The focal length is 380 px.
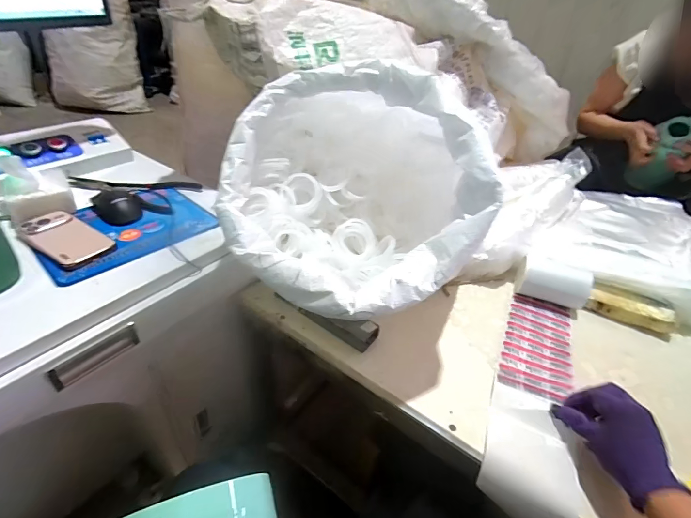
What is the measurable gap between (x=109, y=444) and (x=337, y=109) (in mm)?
988

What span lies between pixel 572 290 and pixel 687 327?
196 millimetres

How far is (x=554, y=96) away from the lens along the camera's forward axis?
0.836 meters

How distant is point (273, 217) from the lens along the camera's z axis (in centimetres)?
57.0

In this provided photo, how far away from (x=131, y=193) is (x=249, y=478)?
597 mm

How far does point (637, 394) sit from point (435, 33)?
2.652 ft

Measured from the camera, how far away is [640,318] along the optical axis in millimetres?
651

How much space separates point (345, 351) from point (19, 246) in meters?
0.523

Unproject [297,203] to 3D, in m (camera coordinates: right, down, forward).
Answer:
(-0.076, -0.089, 0.597)

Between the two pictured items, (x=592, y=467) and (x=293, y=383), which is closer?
(x=592, y=467)

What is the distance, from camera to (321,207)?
0.609m

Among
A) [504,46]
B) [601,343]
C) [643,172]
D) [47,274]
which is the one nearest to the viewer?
[47,274]

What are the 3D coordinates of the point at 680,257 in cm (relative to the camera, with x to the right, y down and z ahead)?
(65.3, -0.3, 73.3)

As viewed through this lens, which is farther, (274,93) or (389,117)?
(389,117)

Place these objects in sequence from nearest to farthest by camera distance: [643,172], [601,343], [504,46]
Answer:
[601,343] < [504,46] < [643,172]

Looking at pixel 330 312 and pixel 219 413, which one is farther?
pixel 219 413

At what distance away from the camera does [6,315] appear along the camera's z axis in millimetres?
464

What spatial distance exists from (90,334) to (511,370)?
600 millimetres

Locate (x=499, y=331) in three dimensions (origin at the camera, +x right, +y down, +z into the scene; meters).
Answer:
(0.265, 0.125, 0.646)

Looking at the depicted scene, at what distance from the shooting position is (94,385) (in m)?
0.535

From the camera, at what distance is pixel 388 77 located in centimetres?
52.8

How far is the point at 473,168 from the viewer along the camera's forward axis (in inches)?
17.97

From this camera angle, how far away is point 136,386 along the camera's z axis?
619 mm
